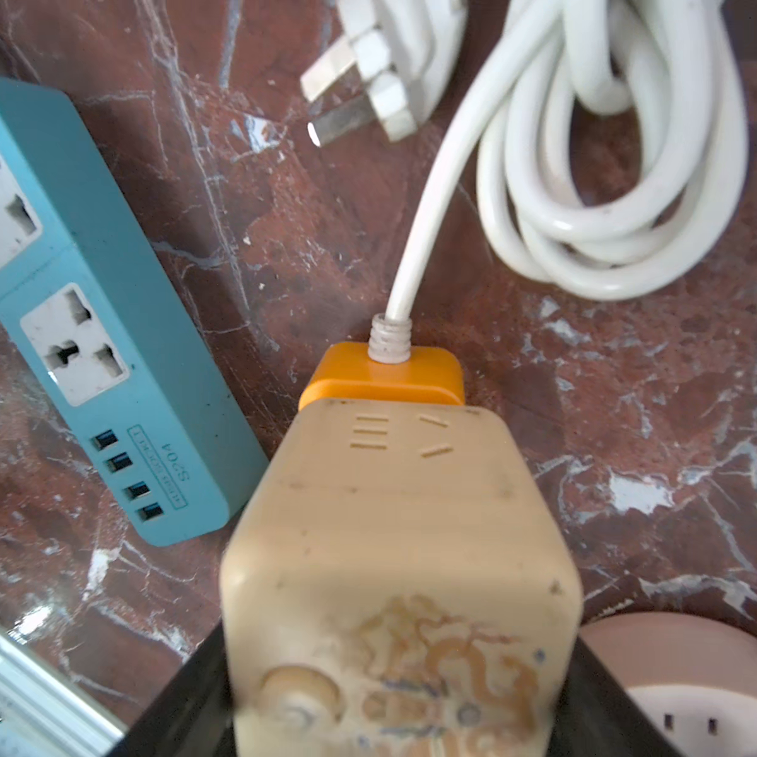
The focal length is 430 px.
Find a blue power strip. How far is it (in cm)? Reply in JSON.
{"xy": [57, 295], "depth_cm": 14.3}
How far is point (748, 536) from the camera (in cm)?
14.6
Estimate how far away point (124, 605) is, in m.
0.243
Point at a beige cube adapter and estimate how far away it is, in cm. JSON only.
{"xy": [397, 556], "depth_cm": 6.0}
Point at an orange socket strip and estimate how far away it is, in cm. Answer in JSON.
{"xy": [384, 377], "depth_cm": 11.7}
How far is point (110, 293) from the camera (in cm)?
14.1
